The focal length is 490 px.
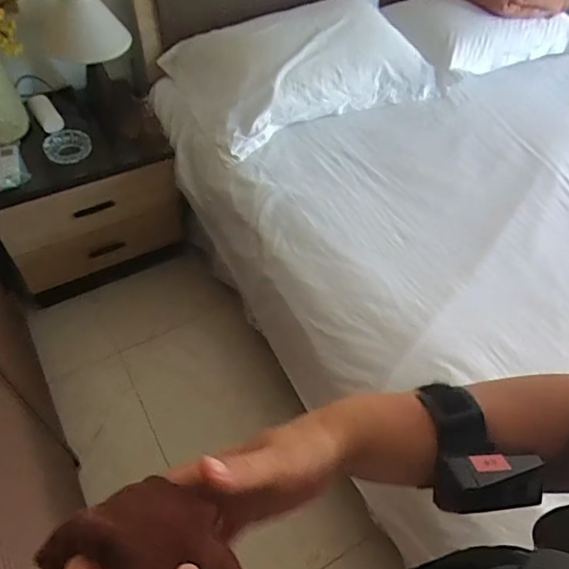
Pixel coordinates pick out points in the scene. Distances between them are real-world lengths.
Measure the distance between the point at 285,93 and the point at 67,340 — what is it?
38.04 inches

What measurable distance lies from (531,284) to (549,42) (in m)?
1.122

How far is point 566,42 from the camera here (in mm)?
1817

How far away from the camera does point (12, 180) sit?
1239 mm

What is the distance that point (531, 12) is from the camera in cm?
164.1

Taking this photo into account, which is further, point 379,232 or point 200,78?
point 200,78

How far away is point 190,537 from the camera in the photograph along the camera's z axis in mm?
235

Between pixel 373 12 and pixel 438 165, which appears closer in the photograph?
pixel 438 165

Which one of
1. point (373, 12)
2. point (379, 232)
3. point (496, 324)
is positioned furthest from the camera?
point (373, 12)

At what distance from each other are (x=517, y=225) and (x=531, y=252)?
0.274ft

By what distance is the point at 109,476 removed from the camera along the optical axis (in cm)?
133.1

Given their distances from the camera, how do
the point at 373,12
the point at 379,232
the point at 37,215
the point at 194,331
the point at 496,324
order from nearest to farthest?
the point at 496,324, the point at 379,232, the point at 37,215, the point at 194,331, the point at 373,12

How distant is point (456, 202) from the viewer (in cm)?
132.0

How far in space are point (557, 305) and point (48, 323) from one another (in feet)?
4.588

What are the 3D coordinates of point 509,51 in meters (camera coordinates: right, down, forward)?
(0.761, -0.789, 1.668)

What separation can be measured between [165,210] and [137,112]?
31.5 centimetres

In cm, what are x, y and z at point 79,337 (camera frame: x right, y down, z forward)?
(-62.0, 16.0, 149.2)

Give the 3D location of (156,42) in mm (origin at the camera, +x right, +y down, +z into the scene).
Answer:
(-371, -702, 1434)

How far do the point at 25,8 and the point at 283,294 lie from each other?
1051 mm

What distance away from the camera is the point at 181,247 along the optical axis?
1.700 meters

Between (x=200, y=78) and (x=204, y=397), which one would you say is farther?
(x=200, y=78)

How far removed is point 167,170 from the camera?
1.424 meters

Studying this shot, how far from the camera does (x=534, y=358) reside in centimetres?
104.4
